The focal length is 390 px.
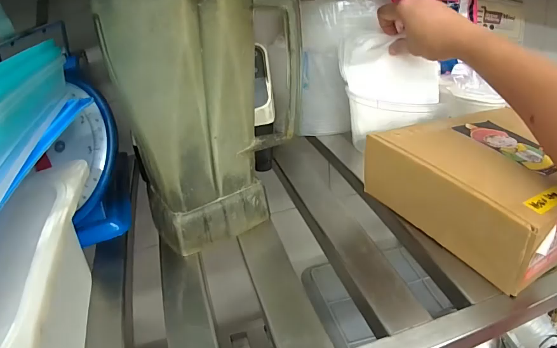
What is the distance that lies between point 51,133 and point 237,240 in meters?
0.205

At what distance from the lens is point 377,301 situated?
0.289m

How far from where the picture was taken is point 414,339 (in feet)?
0.818

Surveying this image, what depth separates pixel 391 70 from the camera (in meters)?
0.511

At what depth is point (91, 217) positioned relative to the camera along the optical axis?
1.341 ft

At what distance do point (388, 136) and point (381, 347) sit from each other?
0.219 metres

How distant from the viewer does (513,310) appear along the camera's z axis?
0.876ft

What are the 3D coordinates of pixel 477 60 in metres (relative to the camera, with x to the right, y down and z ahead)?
(0.199, -0.130, 0.360)

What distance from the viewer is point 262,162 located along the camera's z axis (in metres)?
0.497

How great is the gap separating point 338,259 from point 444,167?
0.129 m

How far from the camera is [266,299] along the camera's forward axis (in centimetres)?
30.3

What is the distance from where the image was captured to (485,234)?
11.13 inches

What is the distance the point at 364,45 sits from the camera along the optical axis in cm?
48.6

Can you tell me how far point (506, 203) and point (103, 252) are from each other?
385 mm

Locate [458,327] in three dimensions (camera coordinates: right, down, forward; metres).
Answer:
(0.136, 0.111, 0.255)

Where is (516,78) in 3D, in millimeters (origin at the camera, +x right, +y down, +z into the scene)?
(213, -102, 308)
